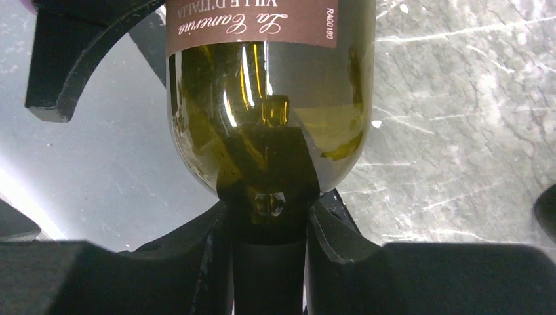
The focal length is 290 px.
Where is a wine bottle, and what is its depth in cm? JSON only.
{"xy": [271, 58], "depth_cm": 7.4}
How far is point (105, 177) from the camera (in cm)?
42.1
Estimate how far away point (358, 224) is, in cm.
35.4
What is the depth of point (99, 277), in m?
0.040
